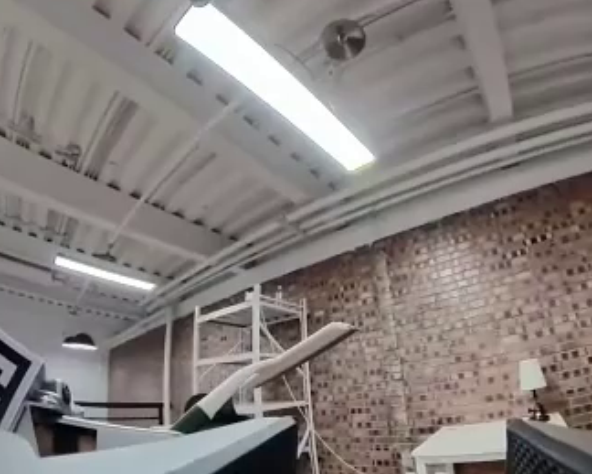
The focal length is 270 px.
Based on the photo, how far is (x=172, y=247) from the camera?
10.791 feet

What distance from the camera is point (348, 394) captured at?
2.070 m

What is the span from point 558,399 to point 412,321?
1197 mm

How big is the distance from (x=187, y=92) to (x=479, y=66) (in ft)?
6.028

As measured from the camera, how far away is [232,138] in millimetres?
2064

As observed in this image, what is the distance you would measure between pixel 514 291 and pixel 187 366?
4371 millimetres

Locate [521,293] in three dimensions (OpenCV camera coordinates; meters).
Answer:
(1.479, 0.348, 1.400)

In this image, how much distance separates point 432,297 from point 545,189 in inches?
49.29

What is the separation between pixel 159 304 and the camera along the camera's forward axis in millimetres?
4747

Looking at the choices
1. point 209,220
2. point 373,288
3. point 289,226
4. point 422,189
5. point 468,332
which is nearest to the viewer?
point 468,332

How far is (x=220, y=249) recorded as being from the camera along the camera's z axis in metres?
3.675

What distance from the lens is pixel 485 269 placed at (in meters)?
1.652

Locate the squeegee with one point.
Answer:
(260, 368)

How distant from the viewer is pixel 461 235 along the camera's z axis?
74.52 inches

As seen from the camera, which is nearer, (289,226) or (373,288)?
(373,288)

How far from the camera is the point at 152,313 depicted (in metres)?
5.217

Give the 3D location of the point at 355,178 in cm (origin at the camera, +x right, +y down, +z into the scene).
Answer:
(52.0, -54.6, 252.5)

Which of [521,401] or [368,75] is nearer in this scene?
[521,401]
